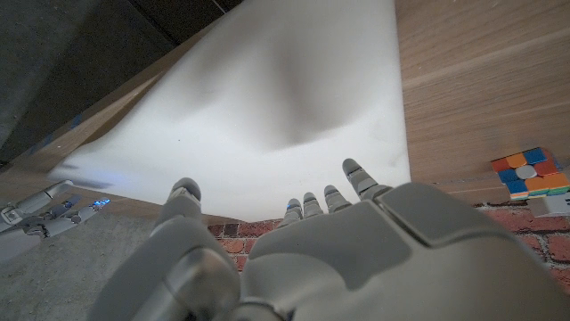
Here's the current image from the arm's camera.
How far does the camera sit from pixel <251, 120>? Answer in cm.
21.7
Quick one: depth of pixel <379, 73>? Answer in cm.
16.2
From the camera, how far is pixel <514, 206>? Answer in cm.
56.0
